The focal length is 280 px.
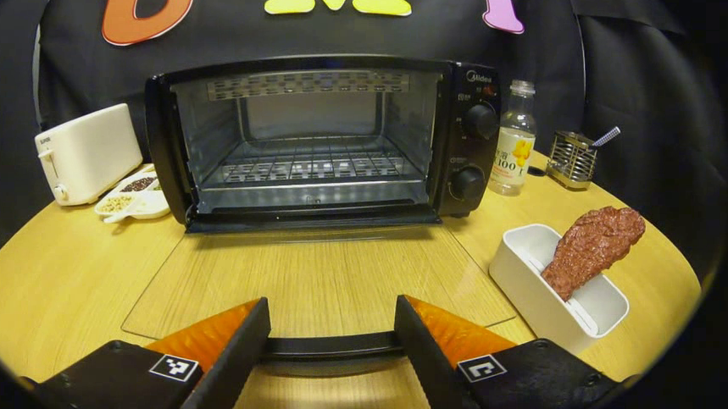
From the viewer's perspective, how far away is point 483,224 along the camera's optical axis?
0.292 meters

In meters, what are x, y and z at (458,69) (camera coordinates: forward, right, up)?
(0.190, 0.082, 0.126)

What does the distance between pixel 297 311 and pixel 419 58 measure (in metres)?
0.247

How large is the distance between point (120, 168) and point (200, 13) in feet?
1.300

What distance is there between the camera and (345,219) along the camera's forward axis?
264mm

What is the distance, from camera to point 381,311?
0.189 m

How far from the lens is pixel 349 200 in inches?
10.68

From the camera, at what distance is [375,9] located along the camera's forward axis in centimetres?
43.0

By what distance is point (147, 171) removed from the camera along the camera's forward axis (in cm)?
36.5

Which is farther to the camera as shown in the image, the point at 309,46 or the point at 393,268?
the point at 309,46

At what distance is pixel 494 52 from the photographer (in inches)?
20.55

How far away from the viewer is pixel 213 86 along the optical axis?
0.181 metres

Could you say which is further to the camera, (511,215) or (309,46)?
(309,46)

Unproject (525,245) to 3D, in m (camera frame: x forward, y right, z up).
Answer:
(0.222, 0.153, -0.045)

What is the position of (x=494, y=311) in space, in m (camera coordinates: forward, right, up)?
(0.182, 0.105, -0.096)

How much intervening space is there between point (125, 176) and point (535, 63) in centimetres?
103.9

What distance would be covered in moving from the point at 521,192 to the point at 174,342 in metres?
0.439

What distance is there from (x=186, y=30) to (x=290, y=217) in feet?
1.701

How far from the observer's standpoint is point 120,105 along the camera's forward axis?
0.319 metres

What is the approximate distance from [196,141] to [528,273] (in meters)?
0.320

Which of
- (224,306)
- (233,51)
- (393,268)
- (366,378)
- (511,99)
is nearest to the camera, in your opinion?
(366,378)

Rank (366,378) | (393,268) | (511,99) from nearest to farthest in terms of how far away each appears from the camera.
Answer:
(366,378), (393,268), (511,99)

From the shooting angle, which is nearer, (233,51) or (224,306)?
(224,306)
